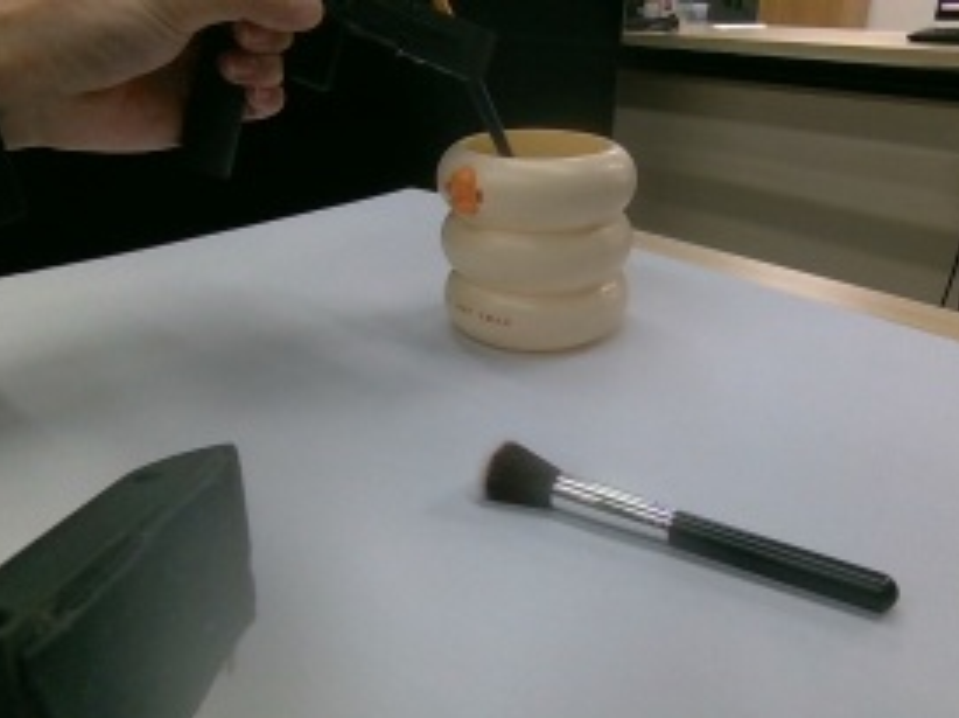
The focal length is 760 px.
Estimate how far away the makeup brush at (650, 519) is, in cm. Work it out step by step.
Physical size ≈ 14.4 cm
Opposite edges: (487, 465), (892, 600)
Apparent size = √((892 − 487)² + (600 − 465)²) = 427 px
Distance = focal length × physical size / apparent size = 760 × 14.4 / 427 = 25.6 cm
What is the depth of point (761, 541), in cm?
25.4
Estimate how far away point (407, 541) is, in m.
0.270
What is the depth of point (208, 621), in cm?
7.8
